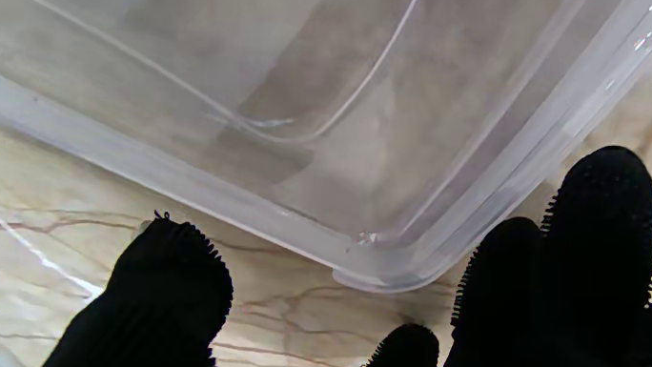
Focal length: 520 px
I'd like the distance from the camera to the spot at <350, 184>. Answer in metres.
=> roughly 0.13 m
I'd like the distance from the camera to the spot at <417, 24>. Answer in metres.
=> roughly 0.10 m
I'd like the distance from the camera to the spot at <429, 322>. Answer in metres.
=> roughly 0.16 m
